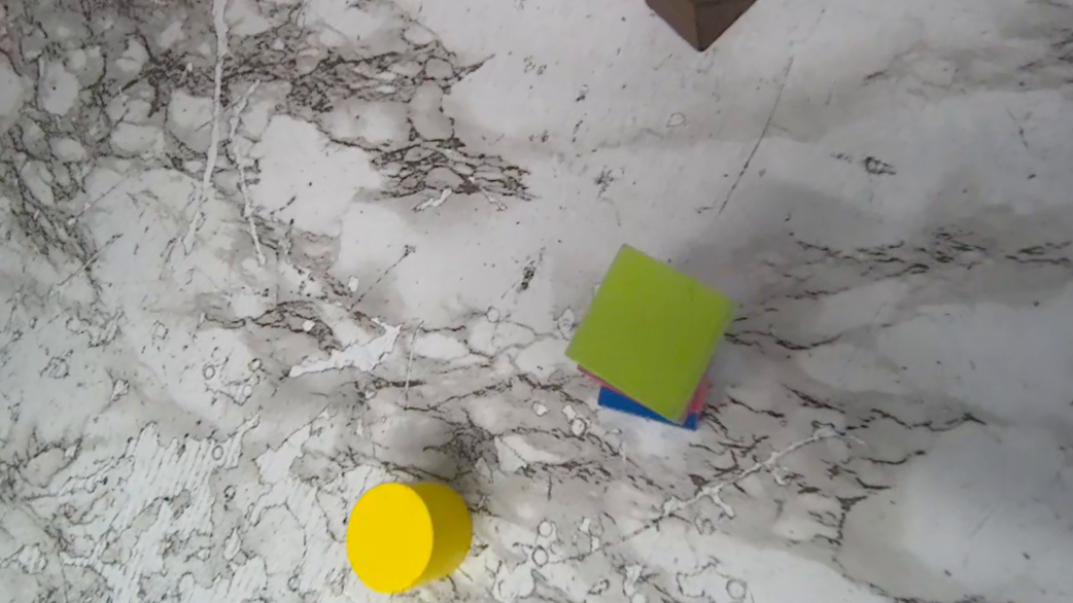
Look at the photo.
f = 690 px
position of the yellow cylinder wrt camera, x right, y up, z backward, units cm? (-3.1, -6.6, -20.5)
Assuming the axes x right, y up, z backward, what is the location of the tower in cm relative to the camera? (3.3, -0.8, -16.3)
